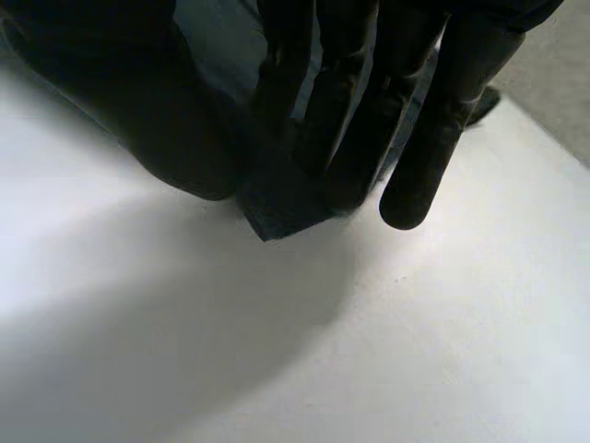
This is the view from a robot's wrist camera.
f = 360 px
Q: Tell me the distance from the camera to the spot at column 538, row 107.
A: Its depth is about 56.5 centimeters.
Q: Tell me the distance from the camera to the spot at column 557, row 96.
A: Its depth is about 54.7 centimeters.
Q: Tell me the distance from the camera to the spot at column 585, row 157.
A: Its depth is about 53.9 centimeters.
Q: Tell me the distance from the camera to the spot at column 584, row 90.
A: Its depth is about 52.4 centimeters.
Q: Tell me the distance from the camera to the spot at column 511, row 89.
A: Its depth is about 58.6 centimeters.
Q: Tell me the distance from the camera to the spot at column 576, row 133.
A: Its depth is about 54.0 centimeters.
